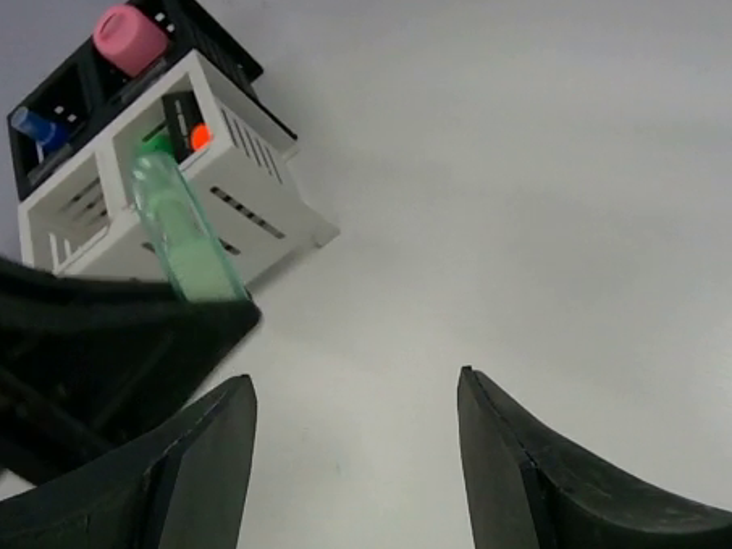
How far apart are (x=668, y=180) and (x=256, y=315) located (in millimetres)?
269

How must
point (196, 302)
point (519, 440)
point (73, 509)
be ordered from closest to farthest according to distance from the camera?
point (73, 509) → point (519, 440) → point (196, 302)

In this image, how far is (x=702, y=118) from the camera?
1.286 feet

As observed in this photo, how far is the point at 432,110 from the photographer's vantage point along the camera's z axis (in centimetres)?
49.9

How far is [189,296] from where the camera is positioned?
0.862 ft

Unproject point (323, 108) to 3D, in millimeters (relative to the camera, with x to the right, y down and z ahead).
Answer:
(-36, -142, 557)

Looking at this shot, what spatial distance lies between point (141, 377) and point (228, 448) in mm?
141

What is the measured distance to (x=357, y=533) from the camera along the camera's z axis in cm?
39.9

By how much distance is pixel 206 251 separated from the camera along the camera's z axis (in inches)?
10.22

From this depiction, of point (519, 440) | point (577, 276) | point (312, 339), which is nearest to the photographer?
point (519, 440)

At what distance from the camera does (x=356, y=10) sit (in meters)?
0.58

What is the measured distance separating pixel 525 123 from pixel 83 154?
32.0 centimetres

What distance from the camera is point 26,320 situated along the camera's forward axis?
0.22m

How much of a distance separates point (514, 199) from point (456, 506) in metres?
0.20

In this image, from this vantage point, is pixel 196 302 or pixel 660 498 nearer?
pixel 660 498

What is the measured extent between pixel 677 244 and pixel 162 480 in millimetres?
355

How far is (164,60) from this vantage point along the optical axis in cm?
46.5

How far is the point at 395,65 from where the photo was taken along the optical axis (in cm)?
53.6

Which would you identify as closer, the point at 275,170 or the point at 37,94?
the point at 275,170

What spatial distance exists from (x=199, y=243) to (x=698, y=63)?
33.8cm

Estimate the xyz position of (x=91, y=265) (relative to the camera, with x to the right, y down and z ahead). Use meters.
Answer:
(-0.181, -0.006, 0.424)

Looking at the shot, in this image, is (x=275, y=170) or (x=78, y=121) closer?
(x=275, y=170)

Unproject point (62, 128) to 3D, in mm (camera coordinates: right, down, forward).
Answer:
(-237, -114, 505)
